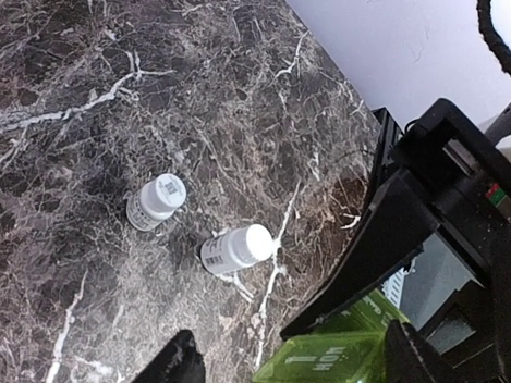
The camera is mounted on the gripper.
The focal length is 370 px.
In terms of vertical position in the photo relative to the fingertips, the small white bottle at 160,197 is further up.
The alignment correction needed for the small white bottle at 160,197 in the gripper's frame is 0.088 meters to the left and 0.042 meters down.
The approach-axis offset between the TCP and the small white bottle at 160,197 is 0.144 meters.
